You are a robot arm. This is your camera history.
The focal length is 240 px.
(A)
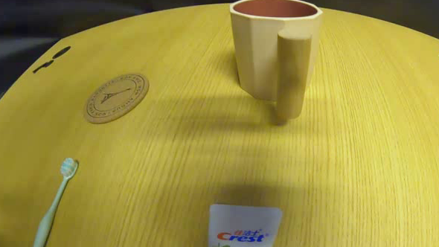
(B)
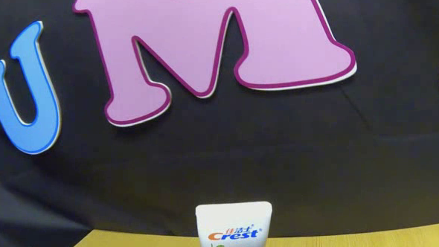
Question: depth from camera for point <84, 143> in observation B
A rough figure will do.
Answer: 40 centimetres.

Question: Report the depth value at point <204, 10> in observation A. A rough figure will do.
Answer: 46 centimetres.

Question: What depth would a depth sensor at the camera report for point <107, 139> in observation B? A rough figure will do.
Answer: 39 centimetres.

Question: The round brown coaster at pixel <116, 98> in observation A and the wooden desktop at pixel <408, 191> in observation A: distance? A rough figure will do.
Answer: 33 centimetres.

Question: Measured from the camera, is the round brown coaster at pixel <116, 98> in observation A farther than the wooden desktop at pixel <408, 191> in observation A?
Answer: Yep.

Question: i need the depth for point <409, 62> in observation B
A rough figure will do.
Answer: 23 centimetres.

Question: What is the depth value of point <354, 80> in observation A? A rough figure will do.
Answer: 25 centimetres.

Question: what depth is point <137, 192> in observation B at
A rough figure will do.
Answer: 44 centimetres.

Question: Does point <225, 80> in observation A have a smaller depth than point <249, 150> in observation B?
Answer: Yep.

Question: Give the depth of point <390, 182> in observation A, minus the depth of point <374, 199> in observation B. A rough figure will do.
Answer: -15 centimetres.

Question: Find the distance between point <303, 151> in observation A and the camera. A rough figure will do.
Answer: 19 centimetres.

